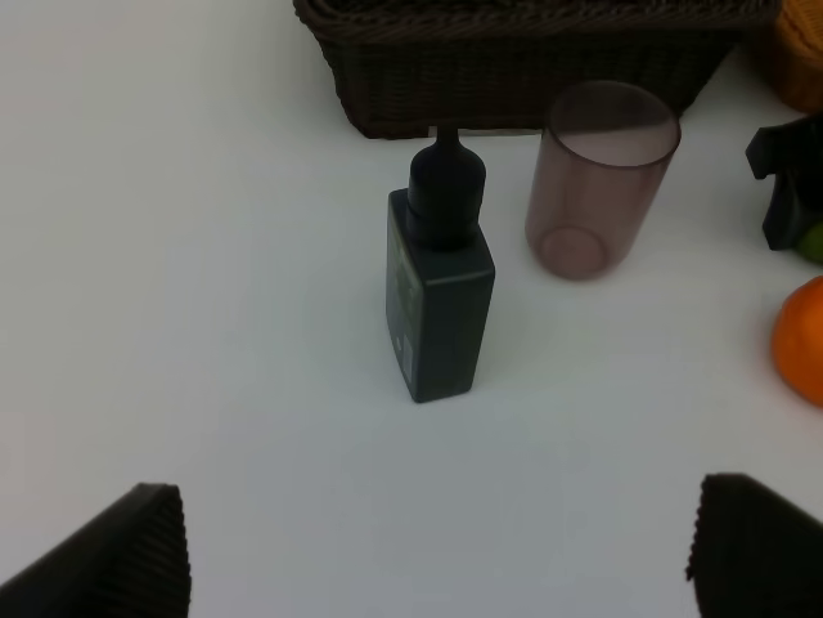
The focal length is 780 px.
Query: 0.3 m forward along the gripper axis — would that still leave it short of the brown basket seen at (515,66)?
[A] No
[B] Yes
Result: B
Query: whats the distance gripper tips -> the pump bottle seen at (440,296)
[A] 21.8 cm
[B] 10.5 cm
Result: A
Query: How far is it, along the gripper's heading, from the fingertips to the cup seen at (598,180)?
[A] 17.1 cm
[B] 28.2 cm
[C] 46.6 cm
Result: B
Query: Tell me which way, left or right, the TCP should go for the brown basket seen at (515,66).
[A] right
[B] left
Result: A
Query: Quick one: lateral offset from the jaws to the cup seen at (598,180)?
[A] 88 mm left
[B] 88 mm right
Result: B
